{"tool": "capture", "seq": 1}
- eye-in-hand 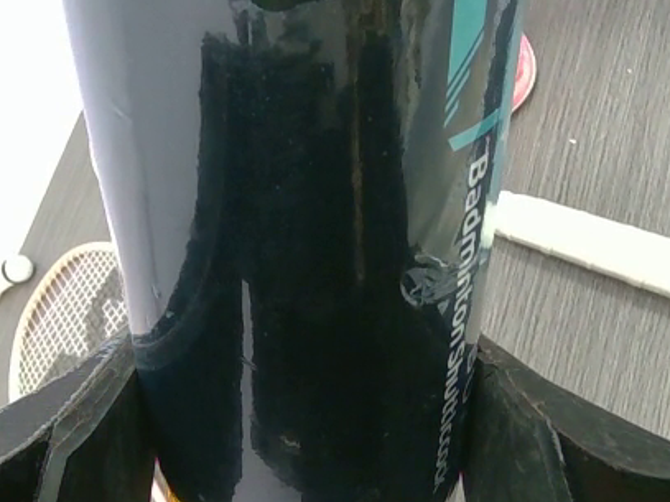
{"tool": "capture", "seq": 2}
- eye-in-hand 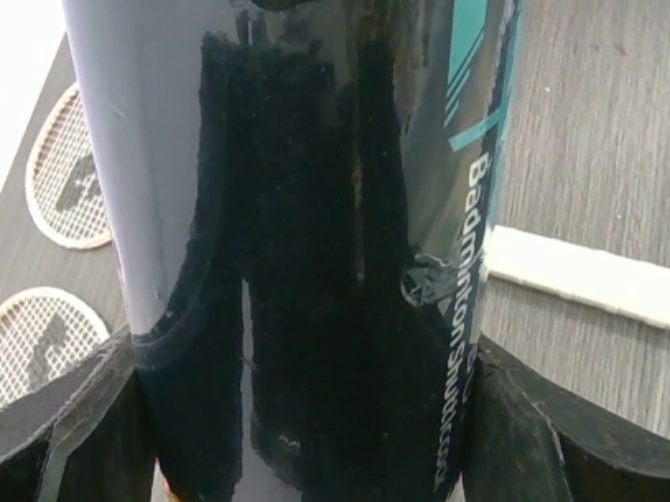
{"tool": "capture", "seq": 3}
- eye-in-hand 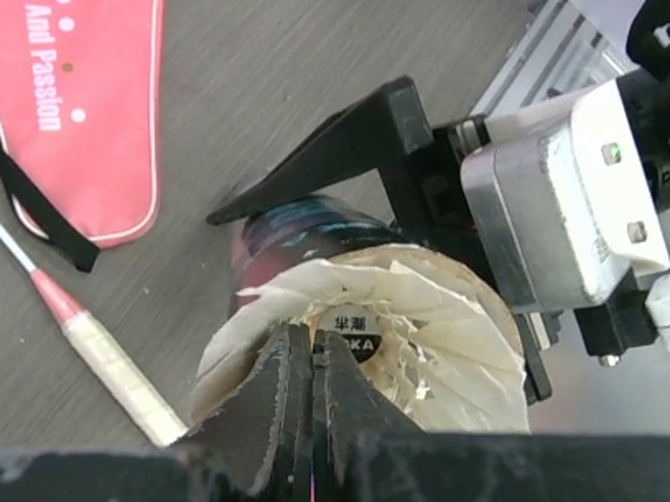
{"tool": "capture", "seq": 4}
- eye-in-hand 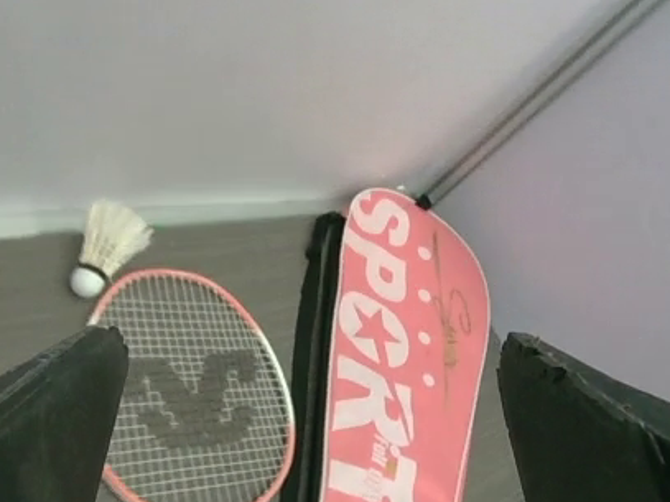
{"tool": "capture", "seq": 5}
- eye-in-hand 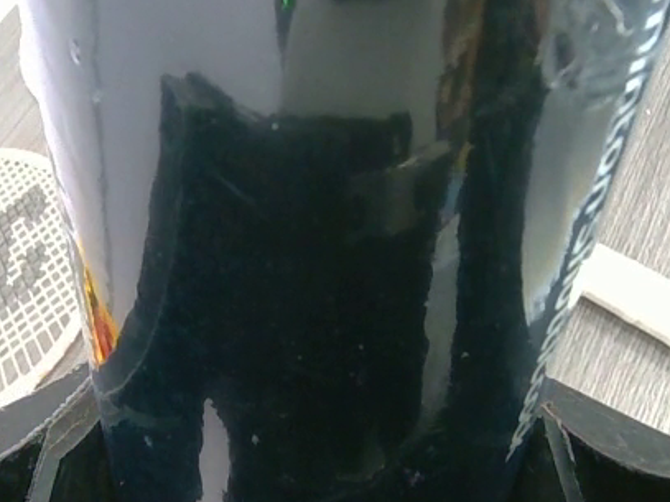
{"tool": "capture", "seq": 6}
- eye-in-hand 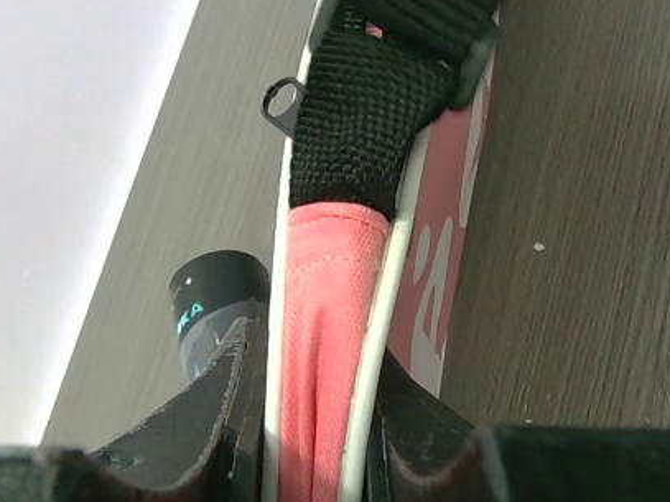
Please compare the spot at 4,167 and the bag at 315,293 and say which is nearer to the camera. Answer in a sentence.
I'd say the bag at 315,293.
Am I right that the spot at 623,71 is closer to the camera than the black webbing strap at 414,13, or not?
no
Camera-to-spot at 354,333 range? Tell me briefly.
Maybe 8.9 cm.
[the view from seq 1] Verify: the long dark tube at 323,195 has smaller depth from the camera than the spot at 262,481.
yes
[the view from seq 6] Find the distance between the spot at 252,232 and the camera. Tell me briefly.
Around 48.6 cm.
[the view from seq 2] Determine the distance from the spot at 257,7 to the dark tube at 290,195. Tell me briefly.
Straight line: 2.3 cm.
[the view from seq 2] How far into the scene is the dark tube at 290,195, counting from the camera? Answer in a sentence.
It's about 8.2 cm away.
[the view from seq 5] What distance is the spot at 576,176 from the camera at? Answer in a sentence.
I'd say 6.4 cm.
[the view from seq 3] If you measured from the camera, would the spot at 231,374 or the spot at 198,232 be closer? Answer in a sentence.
The spot at 231,374 is the nearer one.
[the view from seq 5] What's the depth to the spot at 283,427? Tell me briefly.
7.0 cm, roughly.
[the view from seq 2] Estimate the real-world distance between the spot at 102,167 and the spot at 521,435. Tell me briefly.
Close to 7.3 cm.
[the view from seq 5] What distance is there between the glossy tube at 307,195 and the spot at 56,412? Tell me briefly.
5.9 cm or so.
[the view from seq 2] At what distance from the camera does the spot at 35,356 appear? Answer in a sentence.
It's roughly 55.6 cm from the lens.
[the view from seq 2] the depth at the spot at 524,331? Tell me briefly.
33.3 cm from the camera.
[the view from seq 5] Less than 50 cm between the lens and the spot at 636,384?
yes
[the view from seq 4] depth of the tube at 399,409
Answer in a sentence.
That's 68.6 cm.
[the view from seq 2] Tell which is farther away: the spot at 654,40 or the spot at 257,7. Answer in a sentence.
The spot at 654,40 is further.
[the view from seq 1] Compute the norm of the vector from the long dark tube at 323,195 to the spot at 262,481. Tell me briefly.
~5.4 cm
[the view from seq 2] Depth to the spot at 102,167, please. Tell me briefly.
Roughly 9.5 cm from the viewpoint.
